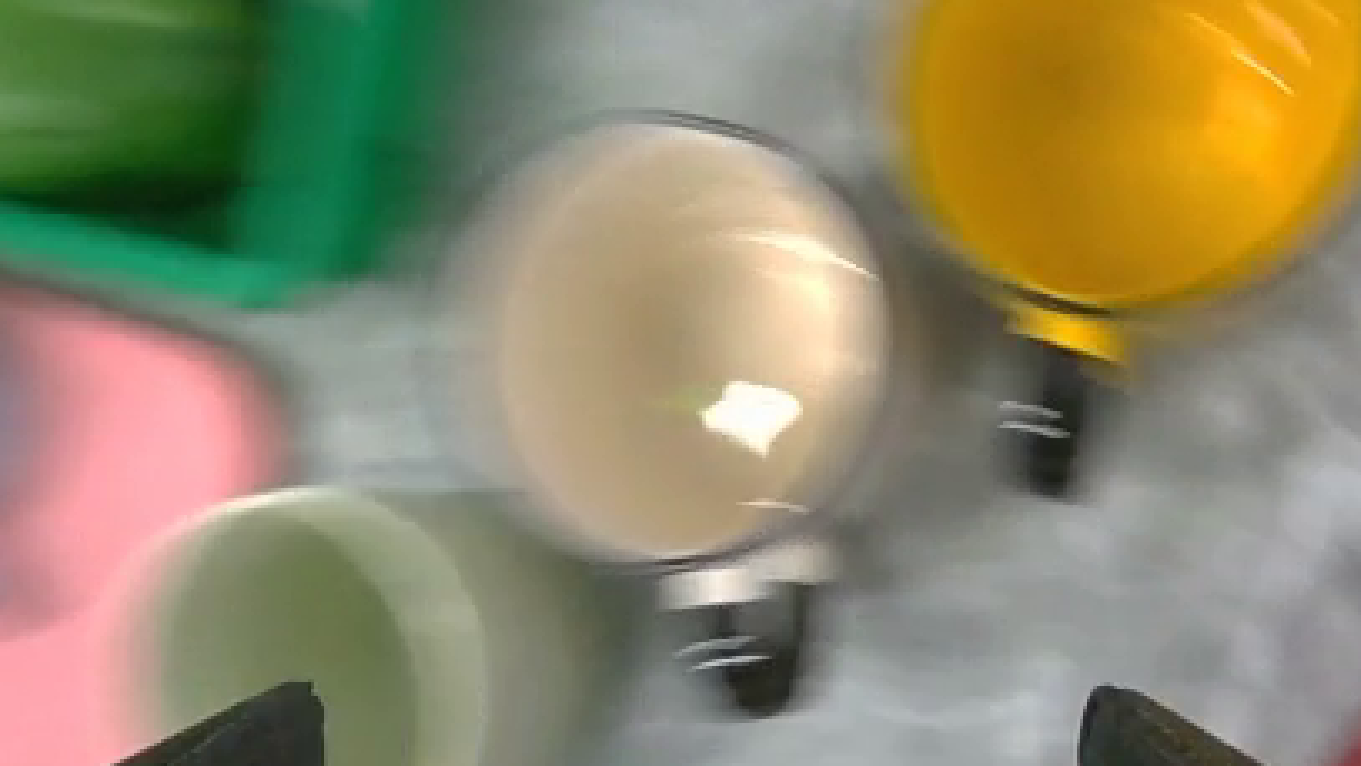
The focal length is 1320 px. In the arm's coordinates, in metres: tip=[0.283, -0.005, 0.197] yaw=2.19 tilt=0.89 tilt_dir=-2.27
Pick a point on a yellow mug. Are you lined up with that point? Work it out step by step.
Yellow mug: at (1141, 75)
Spot straight below the gripper: (966, 611)
Gap right in the image ≈ 0.042 m
Gap up in the image ≈ 0.126 m
Image right, in the arm's axes = (cos(yaw), sin(yaw)) = (cos(2.19), sin(2.19)) = (-0.580, 0.814)
Image up, in the arm's axes = (-sin(yaw), cos(yaw)) = (-0.814, -0.580)
Move = gap right * image right + gap up * image up = 0.042 * (-0.580, 0.814) + 0.126 * (-0.814, -0.580) = (-0.127, -0.039) m
Goal = tip + move = (0.283, -0.005) + (-0.127, -0.039) = (0.156, -0.044) m
Distance to move = sqrt((-0.127)^2 + (-0.039)^2) = 0.133 m
Lined up (within 0.02 m)? 0.133 >= 0.02, so no
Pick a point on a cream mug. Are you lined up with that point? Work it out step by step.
Cream mug: at (673, 296)
Spot straight below the gripper: (966, 611)
Gap right in the image ≈ -0.072 m
Gap up in the image ≈ 0.080 m
Image right, in the arm's axes = (cos(yaw), sin(yaw)) = (cos(2.19), sin(2.19)) = (-0.580, 0.814)
Image up, in the arm's axes = (-sin(yaw), cos(yaw)) = (-0.814, -0.580)
Move = gap right * image right + gap up * image up = -0.072 * (-0.580, 0.814) + 0.080 * (-0.814, -0.580) = (-0.023, -0.105) m
Goal = tip + move = (0.283, -0.005) + (-0.023, -0.105) = (0.260, -0.110) m
Distance to move = sqrt((-0.023)^2 + (-0.105)^2) = 0.107 m
Lined up (within 0.02 m)? 0.107 >= 0.02, so no
